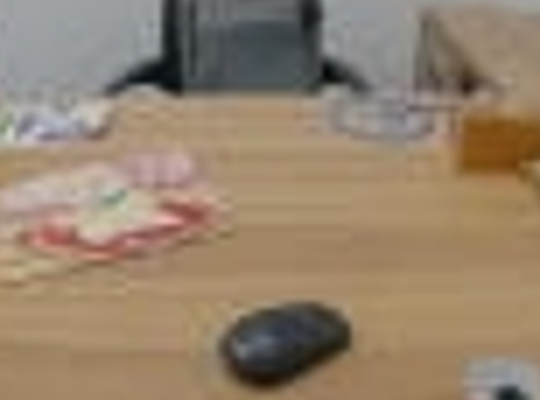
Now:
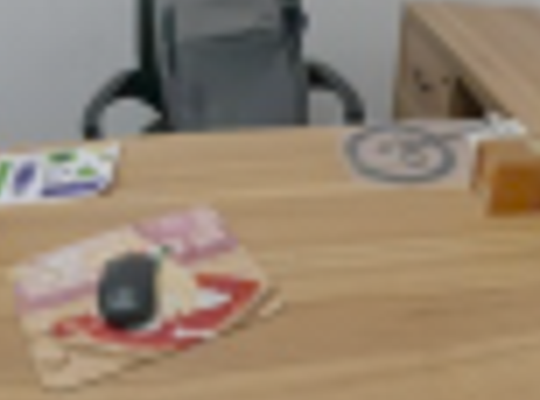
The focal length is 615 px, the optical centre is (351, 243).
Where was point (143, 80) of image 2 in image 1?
[165, 67]
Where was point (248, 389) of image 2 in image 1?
[181, 293]
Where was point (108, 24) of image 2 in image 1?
[138, 17]
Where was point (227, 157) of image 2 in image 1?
[215, 115]
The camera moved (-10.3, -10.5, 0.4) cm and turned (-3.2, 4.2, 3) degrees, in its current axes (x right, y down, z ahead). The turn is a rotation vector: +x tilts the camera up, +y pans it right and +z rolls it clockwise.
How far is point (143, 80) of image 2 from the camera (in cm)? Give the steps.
Same point in image 1: (165, 67)
Lens distortion: too large to triangulate
Depth ≈ 147.0 cm
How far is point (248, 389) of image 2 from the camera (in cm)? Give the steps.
Same point in image 1: (181, 293)
Lens distortion: too large to triangulate
Depth ≈ 53.0 cm
